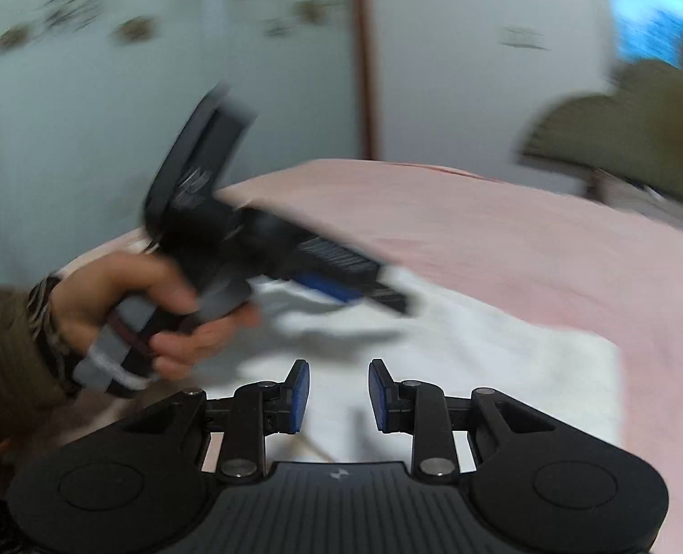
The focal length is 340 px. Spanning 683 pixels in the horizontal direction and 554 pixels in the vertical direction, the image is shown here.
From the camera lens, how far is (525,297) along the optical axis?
0.31 m

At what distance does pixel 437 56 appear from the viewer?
1220mm

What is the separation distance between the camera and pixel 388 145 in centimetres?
159.9

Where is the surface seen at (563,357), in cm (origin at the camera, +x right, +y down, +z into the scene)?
(17.1, 6.0, 21.2)

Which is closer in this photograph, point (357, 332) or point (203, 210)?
point (203, 210)

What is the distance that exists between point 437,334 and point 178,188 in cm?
20.8

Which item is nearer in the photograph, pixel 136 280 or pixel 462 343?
pixel 136 280

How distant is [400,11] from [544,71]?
71.0 cm

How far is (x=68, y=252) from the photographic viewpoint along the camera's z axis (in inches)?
27.47

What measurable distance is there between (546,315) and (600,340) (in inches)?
2.44

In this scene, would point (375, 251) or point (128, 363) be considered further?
point (375, 251)

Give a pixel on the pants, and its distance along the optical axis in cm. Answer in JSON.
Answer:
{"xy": [501, 348], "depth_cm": 23.0}

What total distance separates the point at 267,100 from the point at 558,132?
1124 mm

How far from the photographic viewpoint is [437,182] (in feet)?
2.10

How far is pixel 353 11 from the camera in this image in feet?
4.17

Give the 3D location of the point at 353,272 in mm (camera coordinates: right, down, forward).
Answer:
(7, -3, 199)

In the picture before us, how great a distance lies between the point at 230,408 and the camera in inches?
3.21

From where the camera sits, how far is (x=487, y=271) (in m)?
0.36
